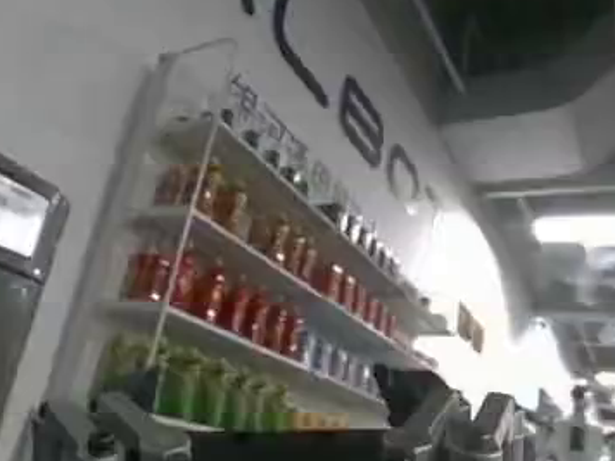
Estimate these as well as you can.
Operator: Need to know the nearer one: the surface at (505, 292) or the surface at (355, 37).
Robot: Weighing the surface at (505, 292) against the surface at (355, 37) for camera distance, the nearer is the surface at (355, 37).
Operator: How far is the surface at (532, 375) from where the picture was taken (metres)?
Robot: Relative to the camera, the surface at (532, 375) sits at a depth of 7.81 metres.
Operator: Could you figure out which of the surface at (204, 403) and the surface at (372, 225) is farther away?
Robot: Depth comparison of the surface at (204, 403) and the surface at (372, 225): the farther is the surface at (372, 225).
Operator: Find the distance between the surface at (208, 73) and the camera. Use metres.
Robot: Measured from the camera, the surface at (208, 73) is 2.35 metres away.
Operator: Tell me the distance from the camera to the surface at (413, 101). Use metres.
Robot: The depth at the surface at (413, 101) is 4.51 metres.
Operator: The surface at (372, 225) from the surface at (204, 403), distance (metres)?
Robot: Taking depth into account, the surface at (372, 225) and the surface at (204, 403) are 2.09 metres apart.
